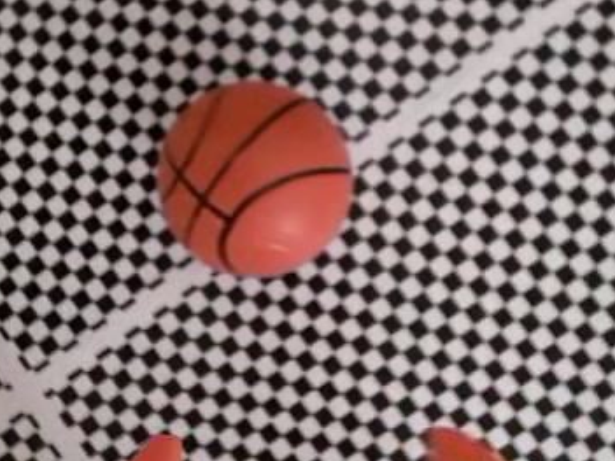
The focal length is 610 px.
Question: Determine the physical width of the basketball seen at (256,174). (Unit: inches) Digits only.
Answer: 2.3

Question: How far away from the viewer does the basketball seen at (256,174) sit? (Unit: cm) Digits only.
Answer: 17.0

